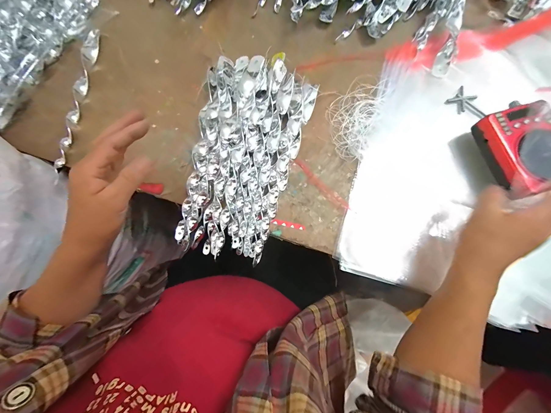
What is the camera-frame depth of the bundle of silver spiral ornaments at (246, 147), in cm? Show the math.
Opposite edges: (258, 55), (215, 257)
Real size parallel to the image plane ≈ 30.1 cm
Apparent size = √((258 - 215)² + (257 - 55)²) = 207 px
Focal length ≈ 230 px
Distance from the camera = focal length · real size / apparent size = 230 · 30.1 / 207 = 33.4 cm
